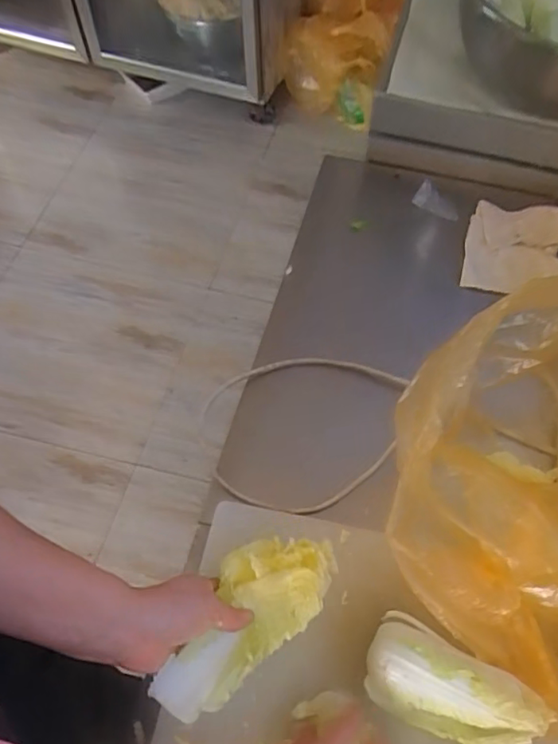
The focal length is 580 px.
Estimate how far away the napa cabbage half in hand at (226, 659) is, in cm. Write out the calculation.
Endpoints: (299, 538), (189, 724)
True size ≈ 17.7 cm
Apparent size = √((299 − 189)² + (724 − 538)²) = 216 px
Depth = focal length × true size ÷ apparent size = 580 × 17.7 ÷ 216 = 47.5 cm
